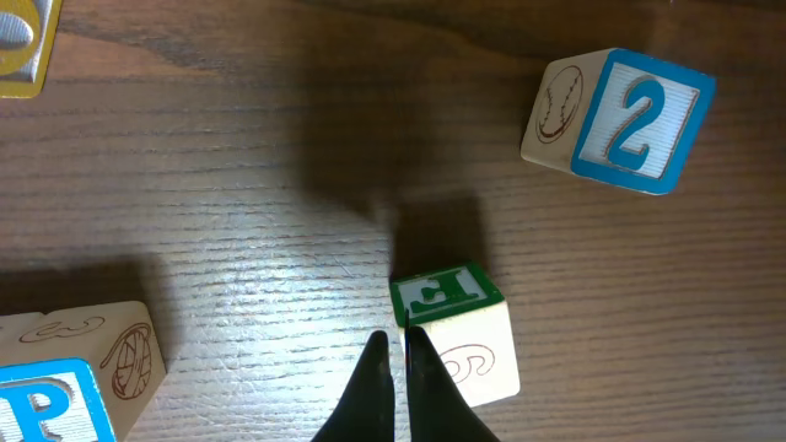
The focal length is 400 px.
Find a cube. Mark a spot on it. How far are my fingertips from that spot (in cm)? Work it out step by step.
Where the fingertips would meet: pixel (388, 365), depth ≈ 9.5 cm
Cube: pixel (623, 102), depth ≈ 9.2 cm
Forward = object depth − fingertip depth = 9.2 − 9.5 = -0.3 cm
Right of the fingertips ≈ 5.5 cm
Down from the fingertips ≈ -6.2 cm
Straight-line distance = √(forward² + right² + down²) = √((-0.3)² + 5.5² + (-6.2)²) = 8.3 cm
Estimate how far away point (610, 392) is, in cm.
15.2
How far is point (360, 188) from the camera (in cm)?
12.2
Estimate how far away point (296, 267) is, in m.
0.126
